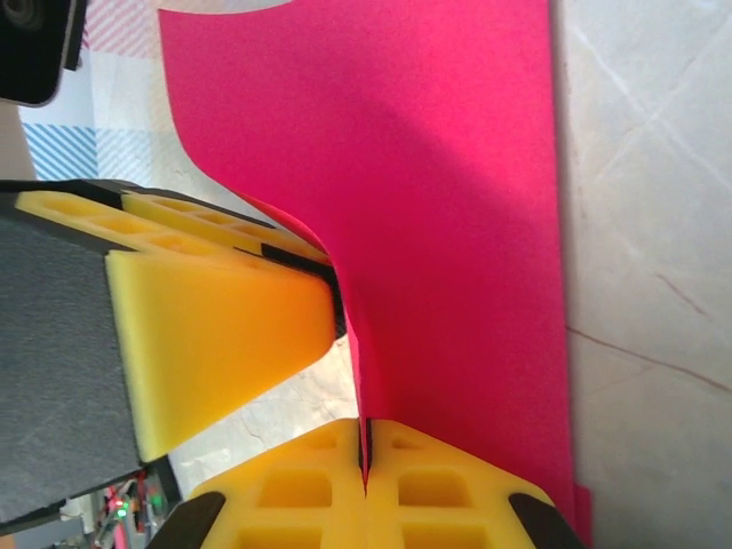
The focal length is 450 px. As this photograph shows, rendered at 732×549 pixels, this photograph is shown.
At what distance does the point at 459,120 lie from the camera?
0.248ft

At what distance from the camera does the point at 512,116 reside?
6.9 centimetres

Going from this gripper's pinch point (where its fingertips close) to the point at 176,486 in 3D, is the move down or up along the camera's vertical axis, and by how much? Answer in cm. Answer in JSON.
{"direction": "down", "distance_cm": 12.6}

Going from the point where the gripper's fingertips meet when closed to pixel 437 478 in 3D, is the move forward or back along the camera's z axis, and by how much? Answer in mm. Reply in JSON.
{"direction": "back", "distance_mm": 22}

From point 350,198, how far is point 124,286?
0.049 m

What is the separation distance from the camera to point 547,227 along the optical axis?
67mm

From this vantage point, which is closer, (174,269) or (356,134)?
(174,269)

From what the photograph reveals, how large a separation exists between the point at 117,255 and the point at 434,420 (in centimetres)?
6.3

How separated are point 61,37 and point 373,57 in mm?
84

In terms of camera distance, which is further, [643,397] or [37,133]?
[37,133]

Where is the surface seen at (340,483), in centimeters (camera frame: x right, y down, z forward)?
(-0.3, 3.1, 6.7)

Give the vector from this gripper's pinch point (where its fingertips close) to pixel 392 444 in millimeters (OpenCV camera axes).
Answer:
(4, -5, -13)

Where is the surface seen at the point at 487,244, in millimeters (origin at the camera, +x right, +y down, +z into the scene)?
(21, -5, 74)

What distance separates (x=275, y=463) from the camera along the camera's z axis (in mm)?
72

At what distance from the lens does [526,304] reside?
71 mm

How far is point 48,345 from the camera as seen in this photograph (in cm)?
7.2

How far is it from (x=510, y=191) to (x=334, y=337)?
0.149ft

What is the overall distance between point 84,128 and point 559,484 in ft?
2.062

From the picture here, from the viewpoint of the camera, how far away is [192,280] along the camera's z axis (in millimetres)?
74

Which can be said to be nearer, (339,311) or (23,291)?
(23,291)

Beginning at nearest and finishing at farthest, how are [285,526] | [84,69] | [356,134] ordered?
[285,526]
[356,134]
[84,69]

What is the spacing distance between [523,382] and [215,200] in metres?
0.154

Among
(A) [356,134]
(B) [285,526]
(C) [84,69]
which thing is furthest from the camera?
(C) [84,69]

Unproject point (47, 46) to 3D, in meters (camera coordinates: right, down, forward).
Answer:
(-0.078, -0.057, 0.111)

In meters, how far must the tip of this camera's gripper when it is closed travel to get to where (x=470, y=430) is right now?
0.023

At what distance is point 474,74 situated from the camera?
0.073 meters

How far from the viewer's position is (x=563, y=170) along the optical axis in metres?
0.065
